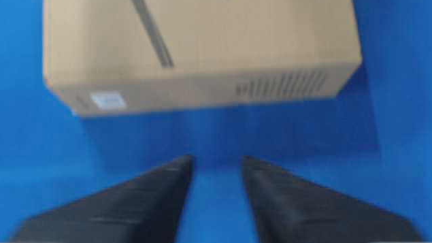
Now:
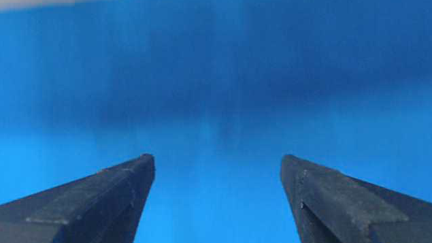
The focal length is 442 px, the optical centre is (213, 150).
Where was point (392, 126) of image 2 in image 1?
[344, 174]
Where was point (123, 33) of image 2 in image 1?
[189, 119]
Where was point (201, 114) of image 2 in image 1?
[231, 164]
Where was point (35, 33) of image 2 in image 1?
[141, 118]
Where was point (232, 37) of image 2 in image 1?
[249, 122]
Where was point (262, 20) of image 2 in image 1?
[265, 114]
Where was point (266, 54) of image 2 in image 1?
[268, 132]
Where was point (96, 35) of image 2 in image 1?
[174, 119]
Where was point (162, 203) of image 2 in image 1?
[206, 217]
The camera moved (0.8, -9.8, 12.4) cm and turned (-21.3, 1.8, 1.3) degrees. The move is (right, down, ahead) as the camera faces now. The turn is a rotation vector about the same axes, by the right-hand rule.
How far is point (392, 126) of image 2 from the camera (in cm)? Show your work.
In image 1: (344, 174)
Lens distortion: small
Without the rotation = (344, 174) rotated by (21.3, -1.8, -1.3) degrees = (334, 2)
Shift in y = 2 - 126 = -124 px
Pixels from centre = 2 - 150 = -148 px
Depth = (focal length × move down - pixels from centre × move ahead) / shift = (442 × (-9.8) - (-148) × 12.4) / (-124) = (-4331.6 - (-1835.2)) / (-124) = -2496.4 / (-124) = 20.1 cm
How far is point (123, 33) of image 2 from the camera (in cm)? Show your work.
In image 1: (189, 119)
Lens distortion: small
Without the rotation = (189, 119) rotated by (21.3, -1.8, -1.3) degrees = (169, -59)
Shift in y = -59 - 33 = -92 px
Pixels from centre = -59 - 150 = -209 px
Depth = (focal length × move down - pixels from centre × move ahead) / shift = (442 × (-9.8) - (-209) × 12.4) / (-92) = (-4331.6 - (-2591.6)) / (-92) = -1740 / (-92) = 18.9 cm
